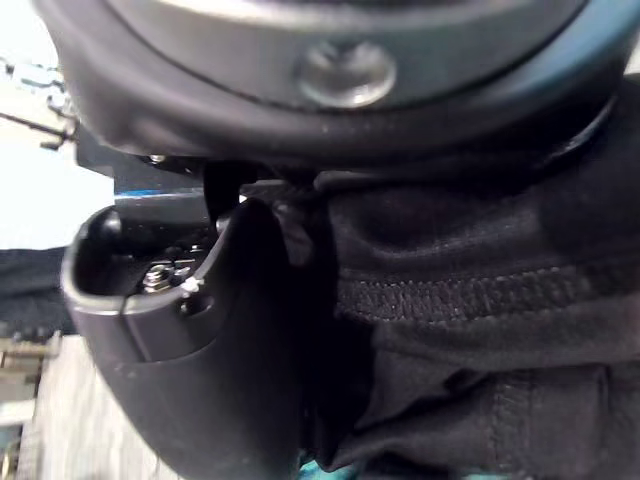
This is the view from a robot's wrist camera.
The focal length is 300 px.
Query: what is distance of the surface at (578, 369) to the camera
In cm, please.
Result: Roughly 6.7 centimeters.
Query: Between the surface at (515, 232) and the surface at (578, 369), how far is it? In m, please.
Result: ~0.035 meters
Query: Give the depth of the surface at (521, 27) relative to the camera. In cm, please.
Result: Close to 4.1 centimeters.
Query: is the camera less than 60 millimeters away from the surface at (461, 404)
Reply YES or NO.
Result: NO
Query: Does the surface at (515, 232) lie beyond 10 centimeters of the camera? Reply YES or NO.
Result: NO
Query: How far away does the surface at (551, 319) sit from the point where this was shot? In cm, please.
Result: About 6.4 centimeters from the camera.
